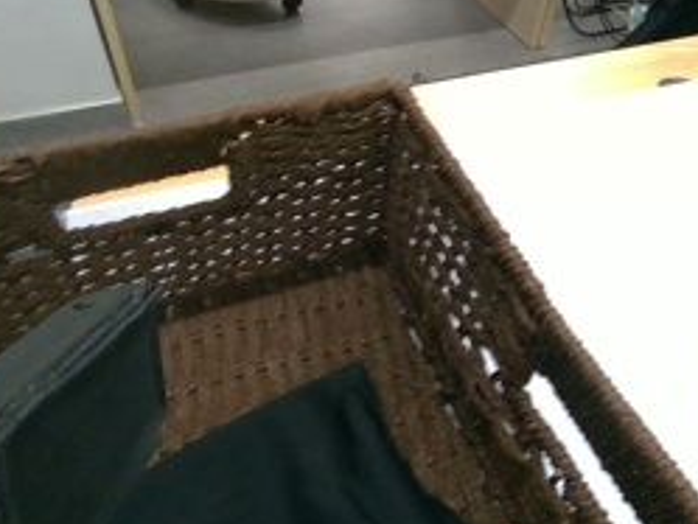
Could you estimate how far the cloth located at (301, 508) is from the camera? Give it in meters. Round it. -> 0.27 meters
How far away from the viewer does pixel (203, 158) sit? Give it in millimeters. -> 289 millimeters
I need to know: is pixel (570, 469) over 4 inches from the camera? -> yes
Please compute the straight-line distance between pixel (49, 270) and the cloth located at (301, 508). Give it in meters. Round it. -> 0.17 meters
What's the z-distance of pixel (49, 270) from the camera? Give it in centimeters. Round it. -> 30 centimeters
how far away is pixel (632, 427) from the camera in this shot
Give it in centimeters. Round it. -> 19 centimeters
